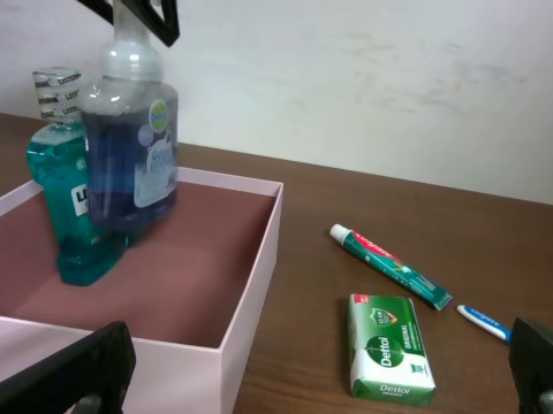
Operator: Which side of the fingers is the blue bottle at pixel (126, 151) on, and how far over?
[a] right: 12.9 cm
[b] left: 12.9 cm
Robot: [b]
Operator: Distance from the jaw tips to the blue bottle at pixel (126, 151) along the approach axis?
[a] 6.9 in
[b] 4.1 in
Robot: [a]
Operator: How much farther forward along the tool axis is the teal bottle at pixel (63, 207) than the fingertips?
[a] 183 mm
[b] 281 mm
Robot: [a]
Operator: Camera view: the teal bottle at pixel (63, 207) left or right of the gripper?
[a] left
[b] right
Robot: [a]
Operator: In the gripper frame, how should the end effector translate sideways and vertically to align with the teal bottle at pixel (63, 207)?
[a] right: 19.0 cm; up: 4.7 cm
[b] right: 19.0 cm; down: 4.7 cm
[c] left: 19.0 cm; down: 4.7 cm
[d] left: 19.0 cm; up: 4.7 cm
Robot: [c]
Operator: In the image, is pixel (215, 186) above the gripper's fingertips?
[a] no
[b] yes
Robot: [b]
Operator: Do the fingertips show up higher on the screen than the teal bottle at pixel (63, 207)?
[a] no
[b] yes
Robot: [a]
